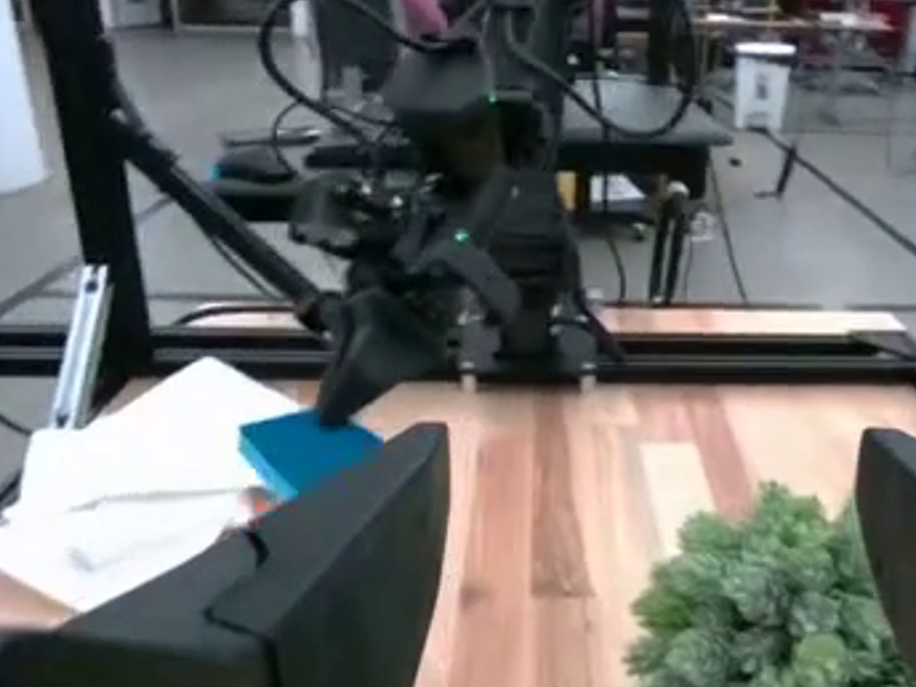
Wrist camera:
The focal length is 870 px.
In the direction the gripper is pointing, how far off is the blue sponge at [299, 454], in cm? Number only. 30.6
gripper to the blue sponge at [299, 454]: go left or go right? left
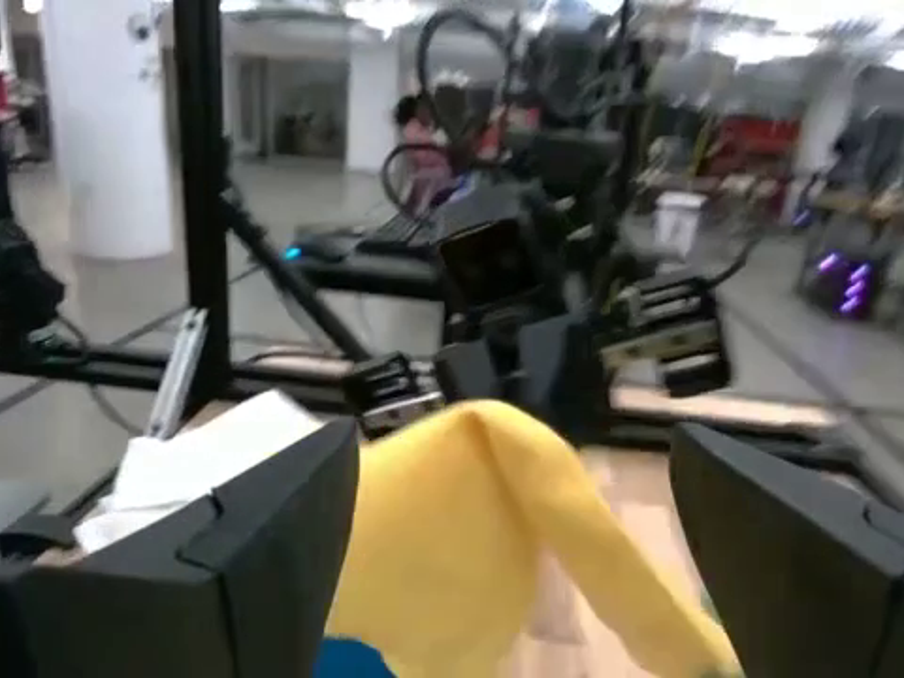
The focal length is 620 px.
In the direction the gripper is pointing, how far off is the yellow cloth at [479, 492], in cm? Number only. 7.9
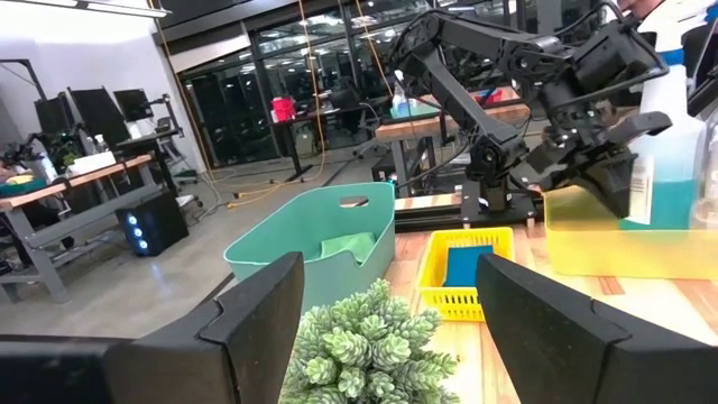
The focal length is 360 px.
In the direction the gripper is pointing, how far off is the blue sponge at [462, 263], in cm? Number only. 35.3
